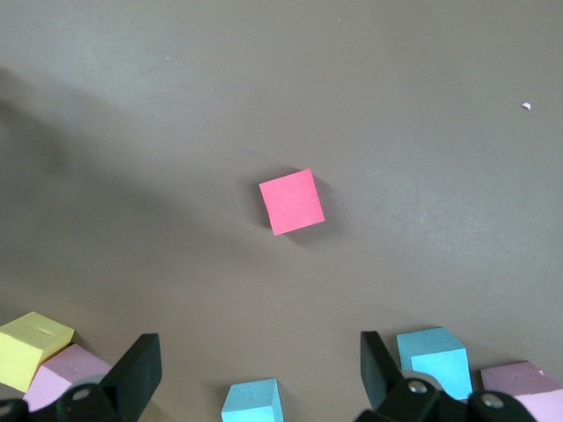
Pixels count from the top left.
[request] Would a 3 centimeters slot accommodate the pink cube at column 290, row 195 widthwise?
(A) Yes (B) No
[reply] (B)
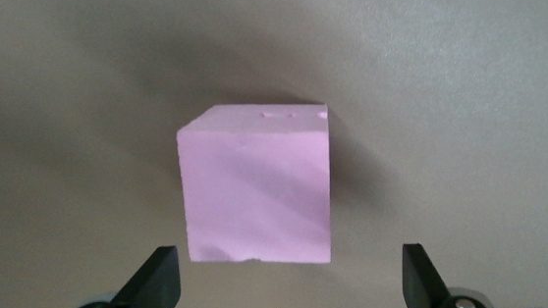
[request] Would a 10 centimeters slot accommodate the pink block at column 253, row 160 widthwise?
(A) No (B) Yes
[reply] (B)
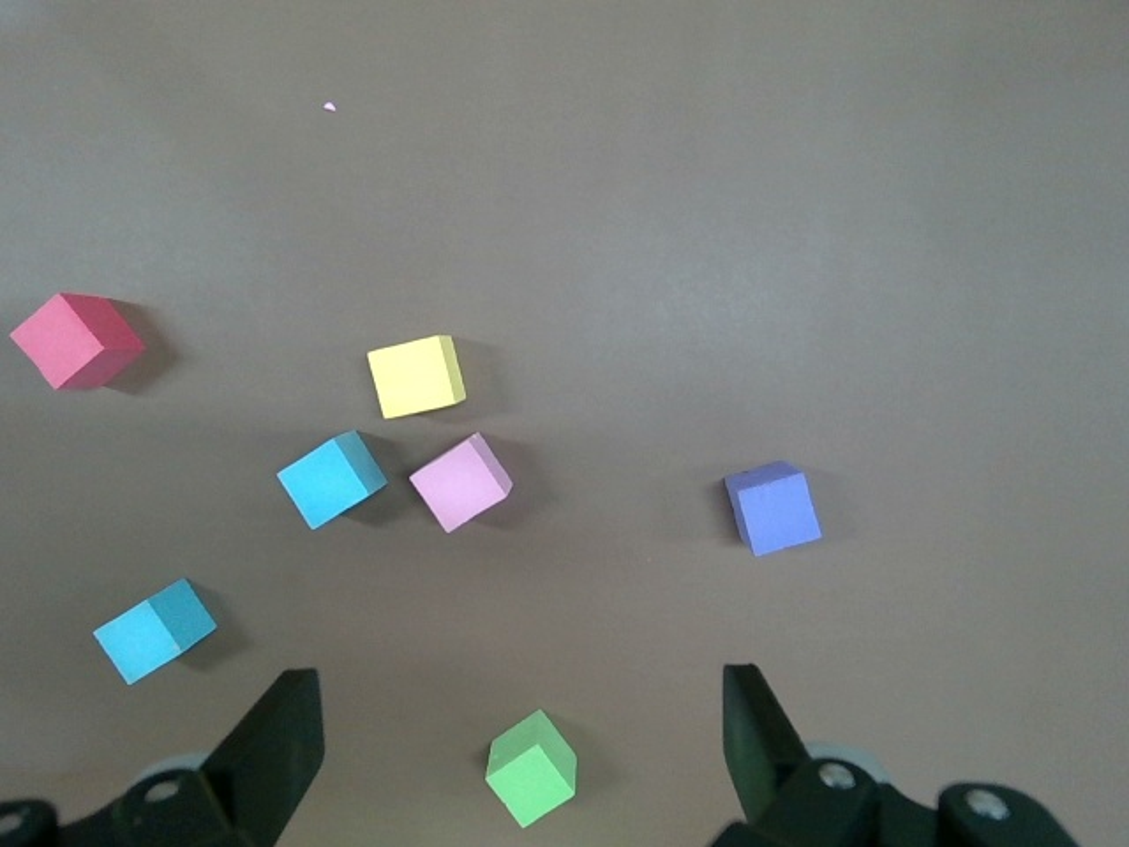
[request] Would a 10 centimeters slot accommodate the yellow cube at column 417, row 374 widthwise?
(A) Yes (B) No
[reply] (A)
